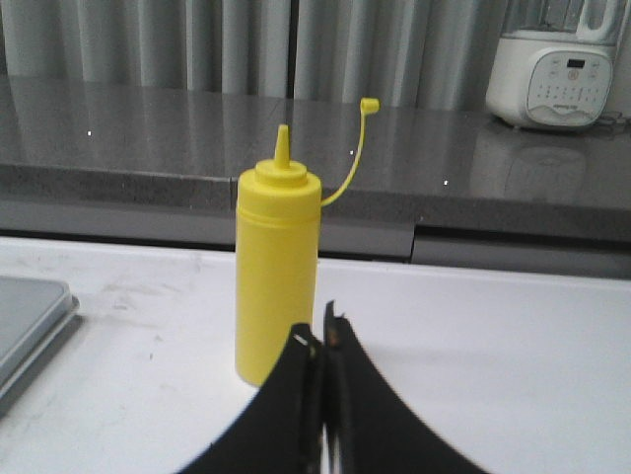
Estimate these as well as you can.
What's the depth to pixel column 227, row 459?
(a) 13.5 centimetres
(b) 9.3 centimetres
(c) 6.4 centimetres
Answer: c
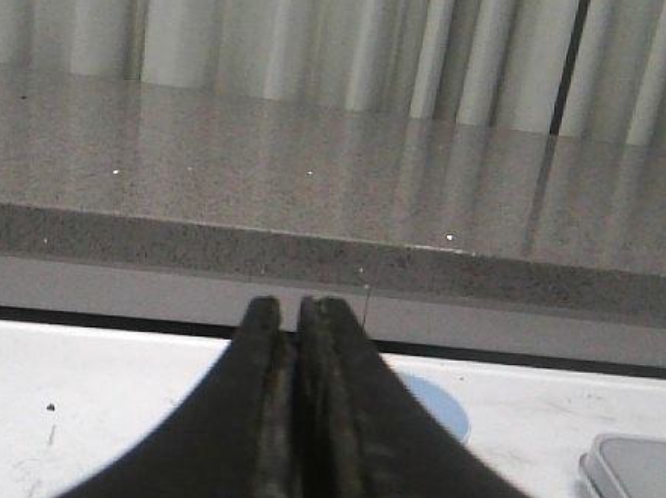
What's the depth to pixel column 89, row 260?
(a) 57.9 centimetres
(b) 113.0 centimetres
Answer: a
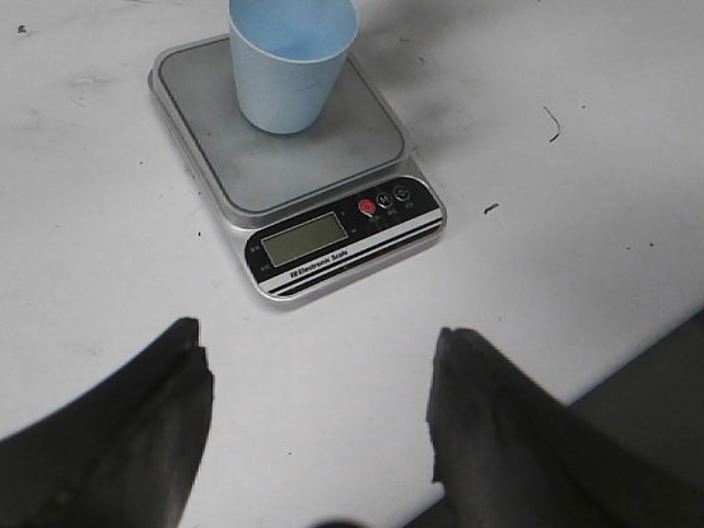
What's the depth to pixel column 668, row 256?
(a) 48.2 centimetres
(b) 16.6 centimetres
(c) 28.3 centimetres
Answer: a
